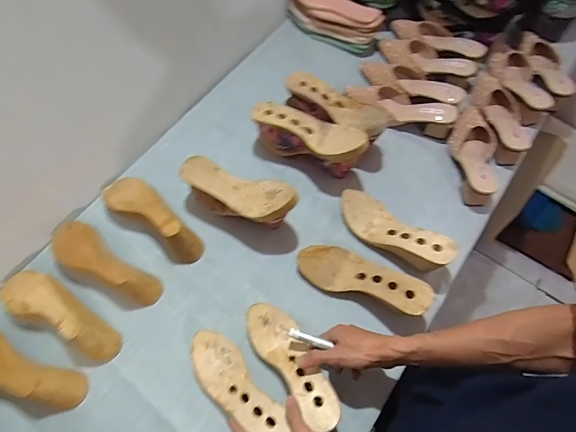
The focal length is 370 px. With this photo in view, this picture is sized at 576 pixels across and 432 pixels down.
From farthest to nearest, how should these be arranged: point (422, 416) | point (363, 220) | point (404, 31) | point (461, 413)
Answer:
point (404, 31)
point (363, 220)
point (422, 416)
point (461, 413)

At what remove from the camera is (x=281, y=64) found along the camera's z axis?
105.5 cm

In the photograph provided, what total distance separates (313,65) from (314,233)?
0.53 meters

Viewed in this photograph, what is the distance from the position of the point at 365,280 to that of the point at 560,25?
2.876ft

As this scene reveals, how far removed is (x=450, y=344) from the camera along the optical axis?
483 mm

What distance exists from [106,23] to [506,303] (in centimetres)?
163.5

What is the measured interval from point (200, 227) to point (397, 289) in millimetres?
407

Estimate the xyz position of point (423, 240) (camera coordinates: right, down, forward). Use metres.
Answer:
(0.248, 0.046, 0.679)

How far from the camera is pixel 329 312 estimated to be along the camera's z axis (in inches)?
27.80

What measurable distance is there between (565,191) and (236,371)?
1671 mm

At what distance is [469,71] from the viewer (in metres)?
0.90

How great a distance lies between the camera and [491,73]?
0.93m

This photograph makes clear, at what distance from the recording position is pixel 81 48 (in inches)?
27.95

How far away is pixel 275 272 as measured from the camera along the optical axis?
72.9cm

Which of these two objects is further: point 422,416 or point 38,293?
point 38,293

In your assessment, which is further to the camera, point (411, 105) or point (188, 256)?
point (411, 105)

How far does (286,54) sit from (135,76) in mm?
446

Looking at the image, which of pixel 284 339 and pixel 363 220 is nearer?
pixel 284 339

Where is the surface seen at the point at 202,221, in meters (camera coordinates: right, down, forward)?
(-0.180, 0.012, 0.778)

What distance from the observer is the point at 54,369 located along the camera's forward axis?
2.090 feet

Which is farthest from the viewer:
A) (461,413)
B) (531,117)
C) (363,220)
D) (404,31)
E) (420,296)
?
(404,31)

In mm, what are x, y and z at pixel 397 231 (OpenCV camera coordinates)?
(210, 30, 714)

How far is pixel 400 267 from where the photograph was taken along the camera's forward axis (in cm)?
73.1
